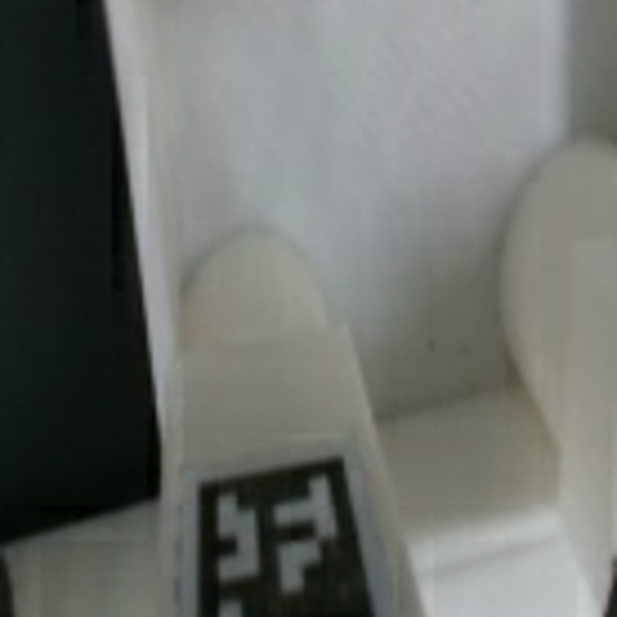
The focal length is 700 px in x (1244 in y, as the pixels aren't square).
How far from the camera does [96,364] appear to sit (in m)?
0.143

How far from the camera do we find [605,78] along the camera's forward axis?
144 mm

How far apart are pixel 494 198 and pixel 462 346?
19 millimetres

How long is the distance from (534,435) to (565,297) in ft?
0.075

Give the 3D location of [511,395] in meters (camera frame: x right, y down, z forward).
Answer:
(0.043, 0.010, 0.155)

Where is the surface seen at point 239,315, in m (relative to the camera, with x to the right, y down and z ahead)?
(-0.013, 0.001, 0.127)

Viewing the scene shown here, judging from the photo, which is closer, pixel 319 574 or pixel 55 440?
pixel 319 574

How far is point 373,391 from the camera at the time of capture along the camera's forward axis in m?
0.153

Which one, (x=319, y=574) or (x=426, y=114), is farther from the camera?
(x=426, y=114)

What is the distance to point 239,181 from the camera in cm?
13.8

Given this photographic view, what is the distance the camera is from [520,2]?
13.8 centimetres

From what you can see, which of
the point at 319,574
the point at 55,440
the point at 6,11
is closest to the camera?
the point at 319,574

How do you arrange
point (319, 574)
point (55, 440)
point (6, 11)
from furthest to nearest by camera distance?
point (55, 440)
point (6, 11)
point (319, 574)

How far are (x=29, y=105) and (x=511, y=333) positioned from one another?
100 mm

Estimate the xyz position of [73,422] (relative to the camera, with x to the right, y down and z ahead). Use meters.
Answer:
(-0.049, 0.013, 0.145)

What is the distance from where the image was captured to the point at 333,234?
5.64 inches

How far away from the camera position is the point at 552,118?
145 mm

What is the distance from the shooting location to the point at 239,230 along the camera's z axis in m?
0.140

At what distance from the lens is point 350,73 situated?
0.447ft

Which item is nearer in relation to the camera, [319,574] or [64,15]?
[319,574]

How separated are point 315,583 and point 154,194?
4.7 cm

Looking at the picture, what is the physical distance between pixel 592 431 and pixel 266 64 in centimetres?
6.8

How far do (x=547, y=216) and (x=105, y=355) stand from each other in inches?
3.51
